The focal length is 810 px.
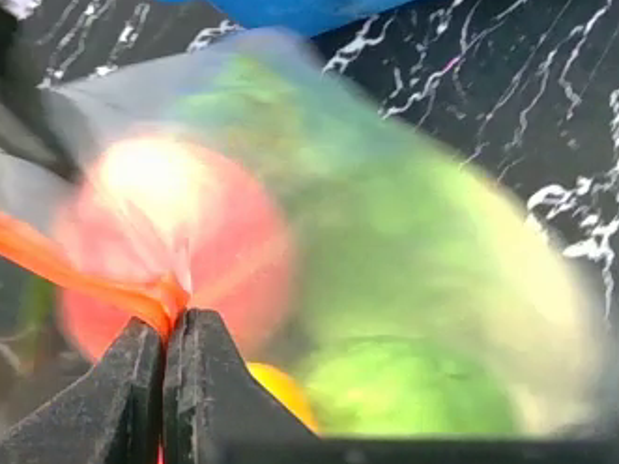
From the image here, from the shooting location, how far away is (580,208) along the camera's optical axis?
0.475m

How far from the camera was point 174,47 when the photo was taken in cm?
67.5

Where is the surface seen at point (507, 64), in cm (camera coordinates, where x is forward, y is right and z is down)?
(52.9, 12.3, -10.6)

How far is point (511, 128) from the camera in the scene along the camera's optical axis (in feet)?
1.679

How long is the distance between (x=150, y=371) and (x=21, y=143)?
0.141 metres

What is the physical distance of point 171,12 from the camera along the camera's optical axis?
69.5 cm

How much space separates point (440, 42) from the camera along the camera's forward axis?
55.7 cm

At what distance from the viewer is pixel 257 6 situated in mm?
554

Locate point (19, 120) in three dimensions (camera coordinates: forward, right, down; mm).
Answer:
(241, -89, -34)

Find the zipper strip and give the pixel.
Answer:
[38, 251]

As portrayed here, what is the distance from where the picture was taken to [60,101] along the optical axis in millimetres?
272

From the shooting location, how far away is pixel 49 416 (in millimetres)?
91
